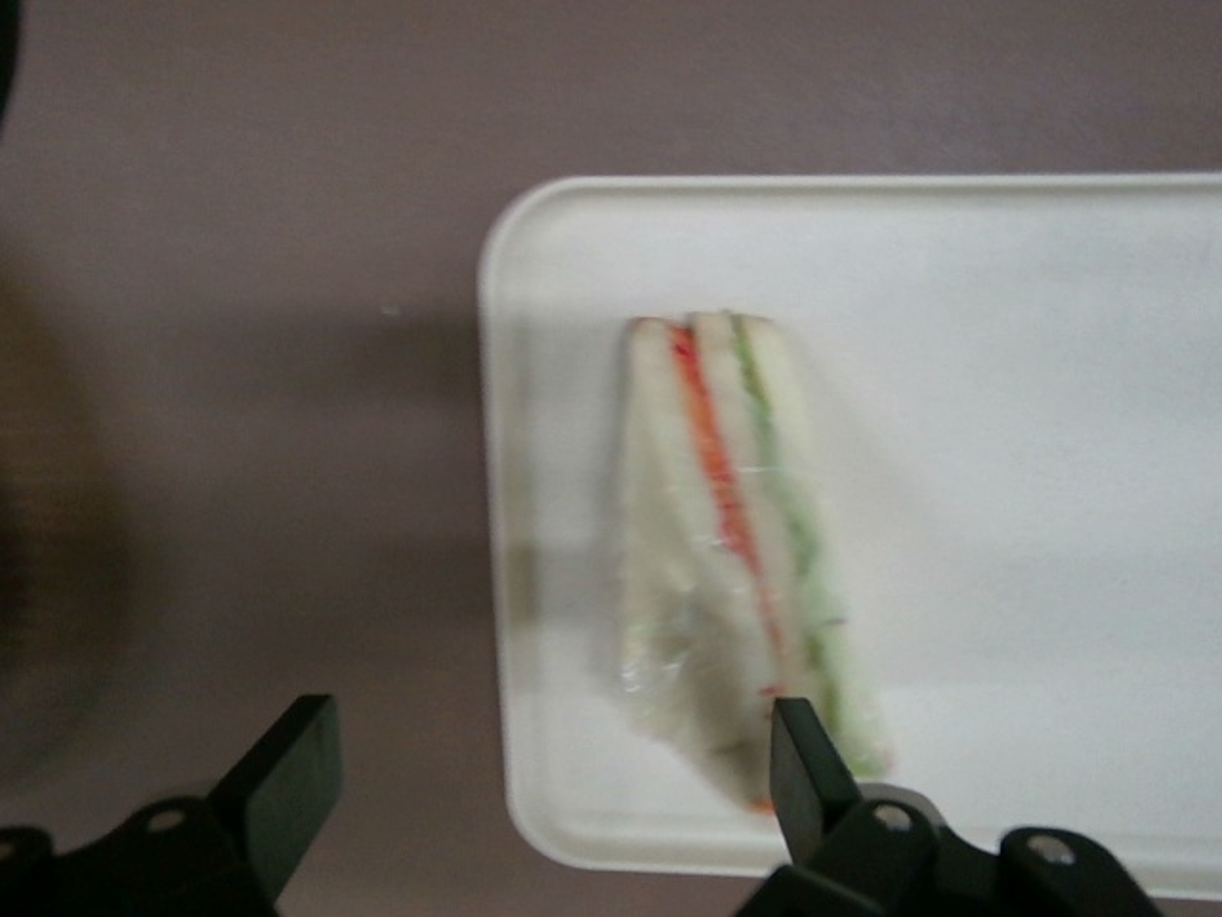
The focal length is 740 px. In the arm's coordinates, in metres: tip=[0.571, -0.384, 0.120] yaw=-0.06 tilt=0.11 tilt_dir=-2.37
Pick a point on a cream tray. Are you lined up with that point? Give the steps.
Cream tray: at (1032, 383)
Where the gripper would land: (605, 533)
Offset right in the picture: about 0.146 m
Offset up in the picture: about 0.056 m
Picture right, in the arm's axes = (cos(yaw), sin(yaw)) = (cos(-0.06), sin(-0.06)) = (0.998, -0.060)
Picture up, in the arm's axes = (-sin(yaw), cos(yaw)) = (0.060, 0.998)
Move = offset right * picture right + offset up * picture up = 0.146 * (0.998, -0.060) + 0.056 * (0.060, 0.998) = (0.149, 0.047) m
Goal = tip + move = (0.571, -0.384) + (0.149, 0.047) = (0.720, -0.337) m
Length of the move = sqrt(0.149^2 + 0.047^2) = 0.156 m
Lined up (within 0.02 m)? 0.156 >= 0.02, so no
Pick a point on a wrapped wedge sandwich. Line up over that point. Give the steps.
Wrapped wedge sandwich: at (736, 545)
Where the gripper would land: (605, 533)
Offset right in the picture: about 0.044 m
Offset up in the picture: about 0.011 m
Picture right, in the arm's axes = (cos(yaw), sin(yaw)) = (cos(-0.06), sin(-0.06)) = (0.998, -0.060)
Picture up, in the arm's axes = (-sin(yaw), cos(yaw)) = (0.060, 0.998)
Move = offset right * picture right + offset up * picture up = 0.044 * (0.998, -0.060) + 0.011 * (0.060, 0.998) = (0.045, 0.008) m
Goal = tip + move = (0.571, -0.384) + (0.045, 0.008) = (0.616, -0.376) m
Length of the move = sqrt(0.045^2 + 0.008^2) = 0.046 m
Lined up before moving (within 0.02 m)? 0.046 >= 0.02, so no
